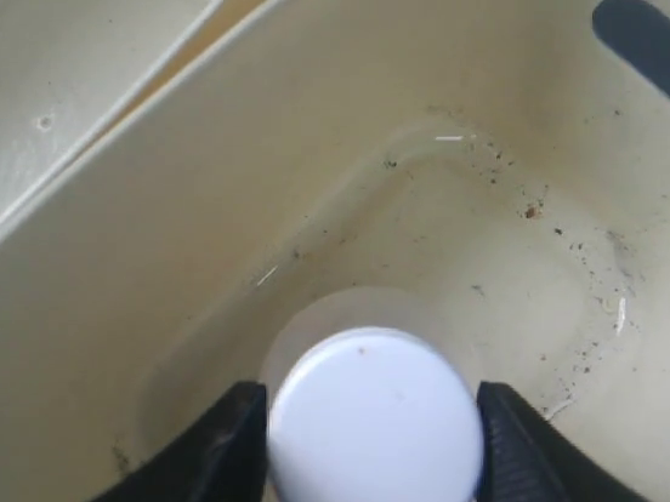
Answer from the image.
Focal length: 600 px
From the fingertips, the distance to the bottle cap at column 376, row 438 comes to 0.7 inches.
